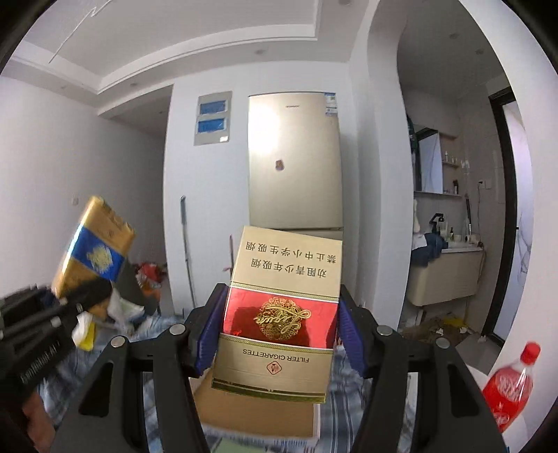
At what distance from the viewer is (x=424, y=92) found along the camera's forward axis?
1424 mm

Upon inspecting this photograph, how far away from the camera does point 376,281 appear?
4.140 ft

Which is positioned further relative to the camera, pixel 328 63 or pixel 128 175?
pixel 128 175

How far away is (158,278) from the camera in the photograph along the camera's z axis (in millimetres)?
2788

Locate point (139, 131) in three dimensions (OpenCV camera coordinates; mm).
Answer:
(-2278, -1671, 2692)

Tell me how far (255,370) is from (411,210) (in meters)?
1.402

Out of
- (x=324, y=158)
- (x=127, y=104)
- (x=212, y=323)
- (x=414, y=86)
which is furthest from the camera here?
(x=127, y=104)

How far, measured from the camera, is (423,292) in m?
1.212

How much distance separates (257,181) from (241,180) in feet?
1.843

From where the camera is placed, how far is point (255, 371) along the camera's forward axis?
88 millimetres

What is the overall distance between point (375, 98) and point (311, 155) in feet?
2.135

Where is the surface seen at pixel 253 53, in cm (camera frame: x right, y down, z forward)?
(-22.0, -159.1, 139.3)

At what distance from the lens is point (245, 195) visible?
1.691m

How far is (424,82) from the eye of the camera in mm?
1275

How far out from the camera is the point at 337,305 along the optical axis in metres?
0.103

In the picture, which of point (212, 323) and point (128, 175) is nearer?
point (212, 323)

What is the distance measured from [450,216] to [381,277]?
1077 mm
